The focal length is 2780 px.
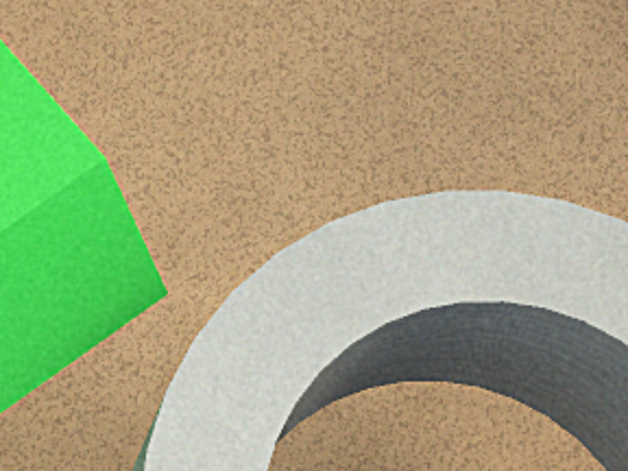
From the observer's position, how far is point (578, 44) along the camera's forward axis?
56.0 centimetres

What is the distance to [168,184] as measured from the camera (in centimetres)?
55.5

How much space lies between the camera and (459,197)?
447 mm

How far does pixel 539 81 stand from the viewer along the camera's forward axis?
55.9 cm

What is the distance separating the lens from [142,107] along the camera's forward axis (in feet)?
1.83
